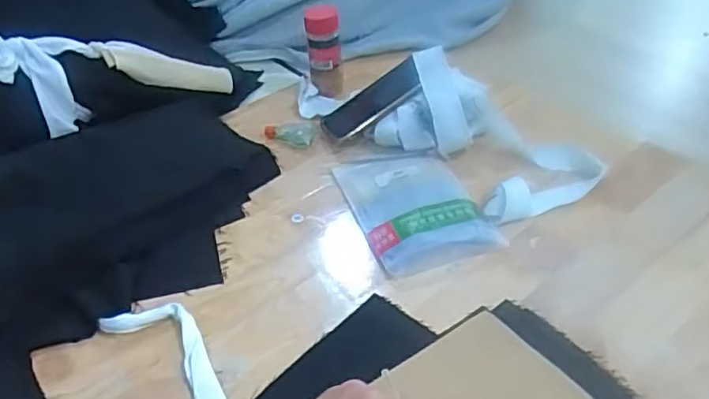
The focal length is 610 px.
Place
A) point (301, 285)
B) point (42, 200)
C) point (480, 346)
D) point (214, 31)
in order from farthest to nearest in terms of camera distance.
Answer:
point (214, 31), point (42, 200), point (301, 285), point (480, 346)

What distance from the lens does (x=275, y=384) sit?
47.1cm

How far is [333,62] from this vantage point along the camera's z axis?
75.5cm

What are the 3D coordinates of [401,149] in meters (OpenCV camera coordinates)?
(0.051, -0.055, 0.670)

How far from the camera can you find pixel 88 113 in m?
0.698

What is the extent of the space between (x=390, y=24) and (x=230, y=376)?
587 millimetres

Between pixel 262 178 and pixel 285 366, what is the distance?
0.241 m

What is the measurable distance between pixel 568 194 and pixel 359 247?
0.711 feet

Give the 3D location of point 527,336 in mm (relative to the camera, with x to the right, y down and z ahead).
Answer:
(137, 108, 485)

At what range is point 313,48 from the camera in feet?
2.432

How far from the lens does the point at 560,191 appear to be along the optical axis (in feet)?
2.008

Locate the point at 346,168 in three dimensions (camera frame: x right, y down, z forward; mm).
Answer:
(-9, -34, 662)

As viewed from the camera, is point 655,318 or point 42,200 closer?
point 655,318

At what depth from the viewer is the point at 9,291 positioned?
1.781ft

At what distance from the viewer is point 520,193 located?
60.1cm

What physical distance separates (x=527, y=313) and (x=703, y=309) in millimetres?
139

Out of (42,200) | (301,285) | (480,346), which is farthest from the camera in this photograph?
(42,200)

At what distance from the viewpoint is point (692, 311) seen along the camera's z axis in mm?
495

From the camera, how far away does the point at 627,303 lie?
505 mm

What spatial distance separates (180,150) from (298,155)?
13.0 cm

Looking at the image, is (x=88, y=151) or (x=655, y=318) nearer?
(x=655, y=318)

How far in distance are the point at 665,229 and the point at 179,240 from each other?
1.493 ft

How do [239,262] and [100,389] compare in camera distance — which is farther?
[239,262]
